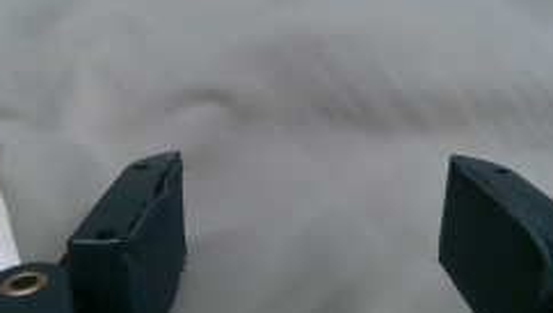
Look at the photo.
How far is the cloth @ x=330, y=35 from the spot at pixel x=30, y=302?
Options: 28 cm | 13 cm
13 cm
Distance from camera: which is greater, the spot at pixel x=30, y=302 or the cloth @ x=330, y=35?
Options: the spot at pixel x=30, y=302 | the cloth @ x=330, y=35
the cloth @ x=330, y=35
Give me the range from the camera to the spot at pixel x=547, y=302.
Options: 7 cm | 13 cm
7 cm
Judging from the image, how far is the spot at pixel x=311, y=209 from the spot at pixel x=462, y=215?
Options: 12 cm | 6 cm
6 cm
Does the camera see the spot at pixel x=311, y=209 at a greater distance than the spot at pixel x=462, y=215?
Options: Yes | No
Yes
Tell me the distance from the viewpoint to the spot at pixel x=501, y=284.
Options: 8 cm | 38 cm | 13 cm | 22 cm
8 cm
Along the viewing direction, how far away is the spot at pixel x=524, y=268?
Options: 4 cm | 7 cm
7 cm
